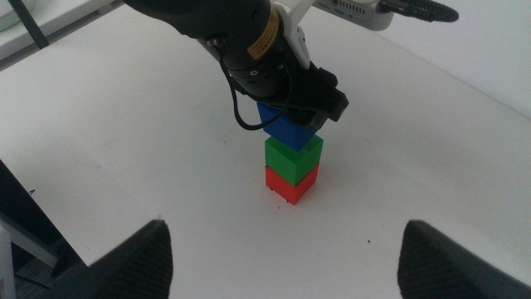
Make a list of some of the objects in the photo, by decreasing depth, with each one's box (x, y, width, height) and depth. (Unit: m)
1. red cube: [266, 164, 53, 41], 0.482 m
2. green cube: [266, 135, 58, 51], 0.423 m

